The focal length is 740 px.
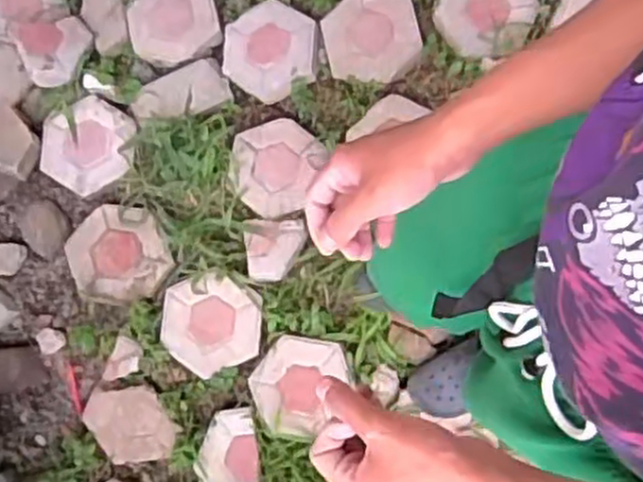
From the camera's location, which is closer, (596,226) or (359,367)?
(596,226)

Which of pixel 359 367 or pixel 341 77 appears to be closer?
pixel 359 367

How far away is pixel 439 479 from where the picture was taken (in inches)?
17.78

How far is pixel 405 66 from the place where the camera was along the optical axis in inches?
61.91

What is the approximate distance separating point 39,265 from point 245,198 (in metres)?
0.448

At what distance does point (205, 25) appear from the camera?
5.294 ft

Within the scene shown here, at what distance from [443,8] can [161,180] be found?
2.291 ft

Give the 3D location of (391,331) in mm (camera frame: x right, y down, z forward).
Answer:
(137, 176, 1454)

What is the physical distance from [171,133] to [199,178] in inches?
4.38

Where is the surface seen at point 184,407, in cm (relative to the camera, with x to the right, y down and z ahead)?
(-27.2, 33.2, 147.8)

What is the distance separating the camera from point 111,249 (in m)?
1.489

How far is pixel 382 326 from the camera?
1.461 meters

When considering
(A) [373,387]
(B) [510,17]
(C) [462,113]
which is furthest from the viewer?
(B) [510,17]

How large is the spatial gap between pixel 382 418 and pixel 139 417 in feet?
3.601

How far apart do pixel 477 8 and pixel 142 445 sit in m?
1.131

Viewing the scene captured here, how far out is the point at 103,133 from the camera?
1.545m

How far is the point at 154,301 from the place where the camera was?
150.3 cm

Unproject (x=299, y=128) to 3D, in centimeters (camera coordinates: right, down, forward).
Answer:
(-4.7, -23.7, 156.1)

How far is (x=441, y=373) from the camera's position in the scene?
4.482 ft

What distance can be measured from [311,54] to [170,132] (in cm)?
34.0

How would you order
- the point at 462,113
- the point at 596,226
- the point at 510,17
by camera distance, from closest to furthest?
1. the point at 596,226
2. the point at 462,113
3. the point at 510,17

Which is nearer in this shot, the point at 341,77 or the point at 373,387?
the point at 373,387

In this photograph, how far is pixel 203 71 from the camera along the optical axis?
1.583 metres
